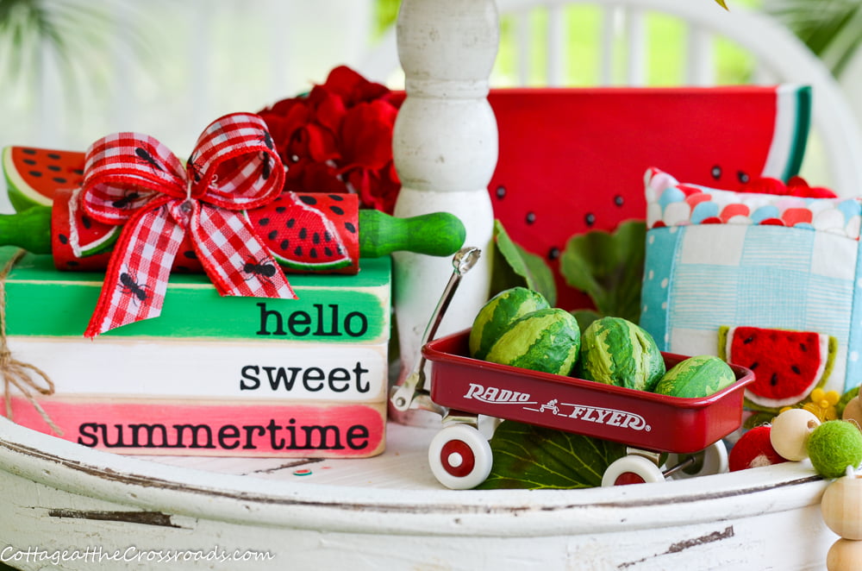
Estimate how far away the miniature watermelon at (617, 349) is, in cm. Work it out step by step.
Opposite edges: (578, 365), (665, 365)
Actual size ≈ 3.2 cm
Apparent size = 665 - 578 = 87 px
Focal length ≈ 1960 px
Distance from the camera = focal length × actual size / apparent size = 1960 × 3.2 / 87 = 72.1 cm
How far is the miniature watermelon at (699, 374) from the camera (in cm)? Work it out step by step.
Opposite edges: (654, 390), (736, 379)
Actual size ≈ 3.0 cm
Apparent size = √((736 - 654)² + (390 - 379)²) = 83 px
Distance from the camera = focal length × actual size / apparent size = 1960 × 3.0 / 83 = 70.8 cm
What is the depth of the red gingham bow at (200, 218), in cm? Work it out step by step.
Opposite edges: (69, 226), (283, 189)
Actual size ≈ 8.5 cm
Apparent size = √((283 - 69)² + (226 - 189)²) = 217 px
Distance from the camera = focal length × actual size / apparent size = 1960 × 8.5 / 217 = 76.8 cm
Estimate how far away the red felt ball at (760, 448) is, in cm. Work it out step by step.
Opposite edges: (728, 469), (784, 459)
Actual size ≈ 2.1 cm
Apparent size = √((784 - 728)² + (469 - 459)²) = 57 px
Distance from the camera = focal length × actual size / apparent size = 1960 × 2.1 / 57 = 72.2 cm
